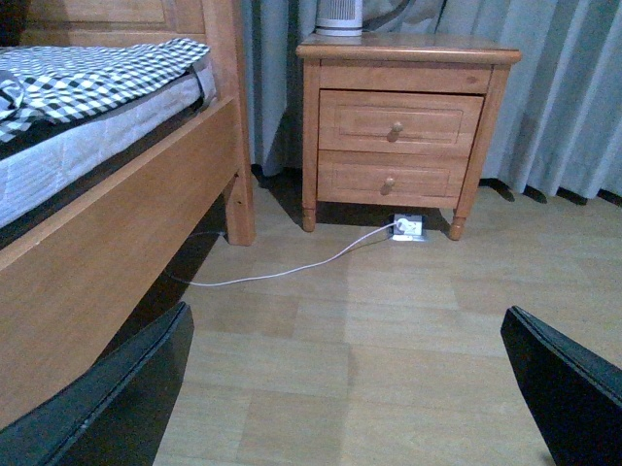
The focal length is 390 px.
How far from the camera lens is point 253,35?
1.173 metres

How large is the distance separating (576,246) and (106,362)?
1266 millimetres

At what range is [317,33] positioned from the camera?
1.021m

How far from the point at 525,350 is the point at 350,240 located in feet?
3.246

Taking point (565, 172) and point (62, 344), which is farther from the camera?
point (565, 172)

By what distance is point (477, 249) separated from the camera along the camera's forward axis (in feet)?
3.422

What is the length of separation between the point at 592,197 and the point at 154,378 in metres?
1.510

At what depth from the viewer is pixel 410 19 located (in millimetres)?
1076

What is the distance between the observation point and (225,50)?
2.522ft

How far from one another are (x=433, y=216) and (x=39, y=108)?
3.451 ft

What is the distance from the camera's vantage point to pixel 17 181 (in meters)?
0.321

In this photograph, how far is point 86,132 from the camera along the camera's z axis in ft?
1.320

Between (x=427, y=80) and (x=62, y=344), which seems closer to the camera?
(x=62, y=344)

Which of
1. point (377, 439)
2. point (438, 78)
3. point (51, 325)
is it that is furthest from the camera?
point (438, 78)

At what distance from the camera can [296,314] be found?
32.55 inches

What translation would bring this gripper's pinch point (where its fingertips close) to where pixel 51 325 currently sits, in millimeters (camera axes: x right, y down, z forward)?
(-238, 56, 239)

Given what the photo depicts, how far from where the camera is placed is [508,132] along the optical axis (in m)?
1.238

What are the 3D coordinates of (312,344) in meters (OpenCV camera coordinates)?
(0.004, 0.206, 0.755)

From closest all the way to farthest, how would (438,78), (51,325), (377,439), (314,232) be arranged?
(51,325) < (377,439) < (438,78) < (314,232)

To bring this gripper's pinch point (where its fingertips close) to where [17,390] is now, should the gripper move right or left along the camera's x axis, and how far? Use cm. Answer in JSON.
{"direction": "left", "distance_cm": 24.3}

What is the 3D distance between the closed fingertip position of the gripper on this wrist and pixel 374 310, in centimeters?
76.4

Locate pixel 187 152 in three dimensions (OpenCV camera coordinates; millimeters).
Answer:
(-196, -136, 613)

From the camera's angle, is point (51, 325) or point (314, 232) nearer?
point (51, 325)

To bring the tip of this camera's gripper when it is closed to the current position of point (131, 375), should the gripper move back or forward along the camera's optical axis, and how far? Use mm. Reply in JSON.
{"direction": "back", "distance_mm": 29}

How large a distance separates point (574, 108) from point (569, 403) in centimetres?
134.8

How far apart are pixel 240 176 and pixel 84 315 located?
23.47 inches

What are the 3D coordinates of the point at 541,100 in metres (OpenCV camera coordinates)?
(0.684, -0.409, 1.138)
